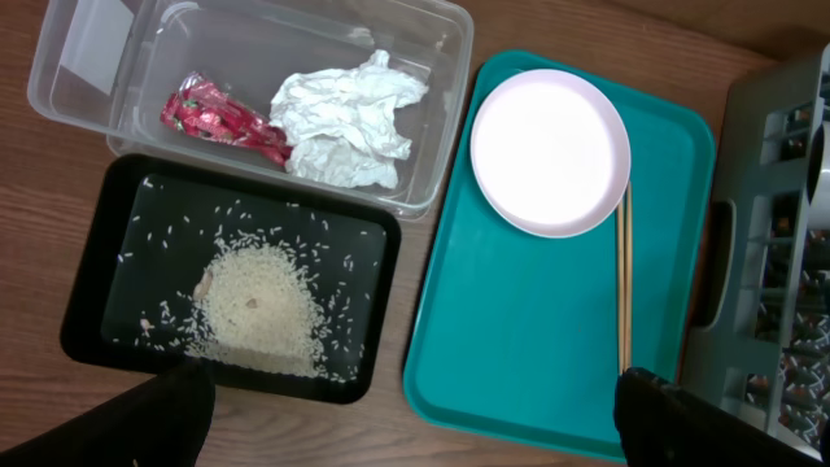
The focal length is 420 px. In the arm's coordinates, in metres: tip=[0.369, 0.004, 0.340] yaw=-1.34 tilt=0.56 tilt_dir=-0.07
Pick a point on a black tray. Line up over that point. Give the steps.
Black tray: pixel (125, 283)
Spot straight below the gripper: (352, 293)
Gap right in the image ≈ -0.216 m
Gap up in the image ≈ 0.010 m
Image right, in the arm's axes = (cos(yaw), sin(yaw)) = (cos(-1.34), sin(-1.34)) = (0.229, -0.973)
Image up, in the arm's axes = (-sin(yaw), cos(yaw)) = (0.973, 0.229)
Move = gap right × image right + gap up × image up = -0.216 × (0.229, -0.973) + 0.010 × (0.973, 0.229) = (-0.040, 0.212) m
New position = tip + move = (0.369, 0.004) + (-0.040, 0.212) = (0.329, 0.216) m
Distance to move = √((-0.040)² + 0.212²) = 0.216 m
Lined up before moving (within 0.02 m)? 0.216 ≥ 0.02, so no
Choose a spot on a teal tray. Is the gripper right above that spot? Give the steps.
Teal tray: pixel (511, 371)
Spot straight below the gripper: (352, 293)
Gap right in the image ≈ 0.173 m
Gap up in the image ≈ -0.086 m
Image right, in the arm's axes = (cos(yaw), sin(yaw)) = (cos(-1.34), sin(-1.34)) = (0.229, -0.973)
Image up, in the arm's axes = (-sin(yaw), cos(yaw)) = (0.973, 0.229)
Move = gap right × image right + gap up × image up = 0.173 × (0.229, -0.973) + (-0.086) × (0.973, 0.229) = (-0.044, -0.188) m
New position = tip + move = (0.369, 0.004) + (-0.044, -0.188) = (0.325, -0.184) m
Distance to move = √((-0.044)² + (-0.188)²) = 0.193 m
Lined up (within 0.02 m)? 0.193 ≥ 0.02, so no
